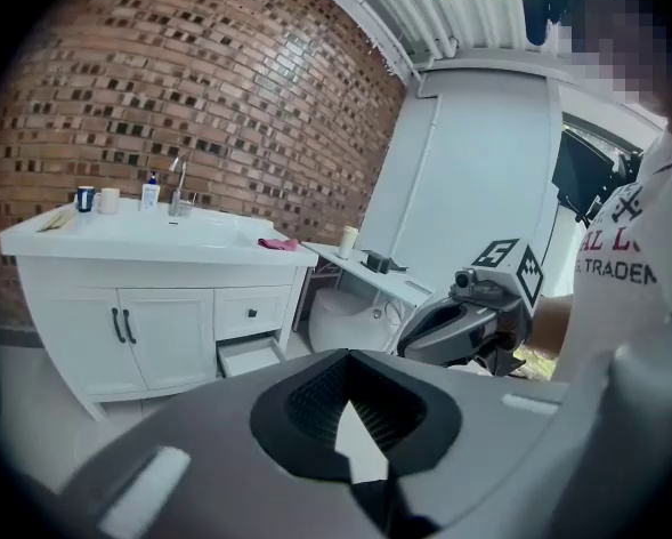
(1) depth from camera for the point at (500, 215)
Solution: 35.0 inches or so.
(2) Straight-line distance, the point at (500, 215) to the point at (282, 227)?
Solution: Approximately 60.9 inches.
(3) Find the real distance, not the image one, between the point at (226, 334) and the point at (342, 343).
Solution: About 25.3 inches, straight-line.
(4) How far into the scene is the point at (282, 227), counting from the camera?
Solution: Around 44.2 inches.
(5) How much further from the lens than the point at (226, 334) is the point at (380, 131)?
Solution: About 29.7 inches.
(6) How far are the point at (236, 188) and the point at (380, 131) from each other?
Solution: They're about 53.9 inches apart.
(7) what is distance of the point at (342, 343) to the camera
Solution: About 38.6 inches from the camera.
